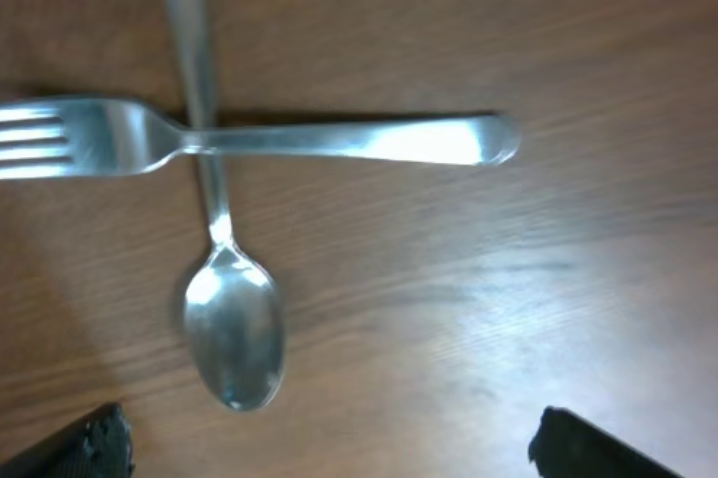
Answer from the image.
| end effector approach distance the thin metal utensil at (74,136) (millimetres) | 89 |
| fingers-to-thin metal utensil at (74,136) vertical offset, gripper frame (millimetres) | up 43 |
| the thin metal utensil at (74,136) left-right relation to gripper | left |
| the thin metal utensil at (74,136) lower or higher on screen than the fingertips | higher |
